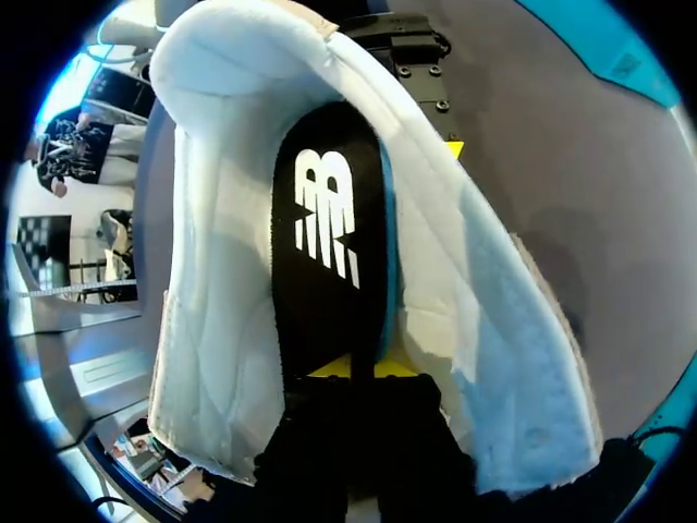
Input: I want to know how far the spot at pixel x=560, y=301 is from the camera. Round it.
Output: 4 in
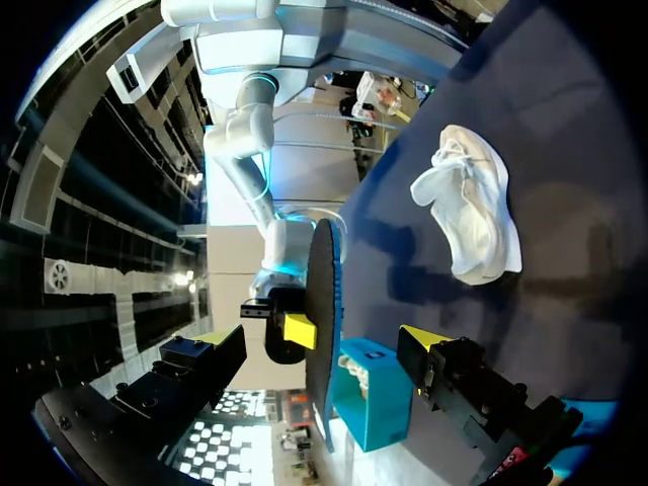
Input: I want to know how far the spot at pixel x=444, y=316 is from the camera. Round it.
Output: 16 in
